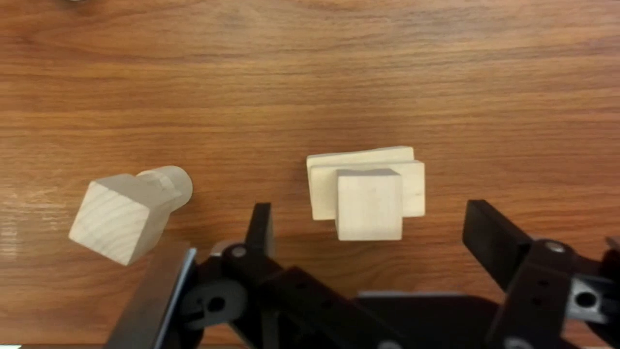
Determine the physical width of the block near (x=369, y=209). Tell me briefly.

That'd be about 3.4 cm.

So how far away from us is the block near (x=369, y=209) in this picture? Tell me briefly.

18.7 cm from the camera.

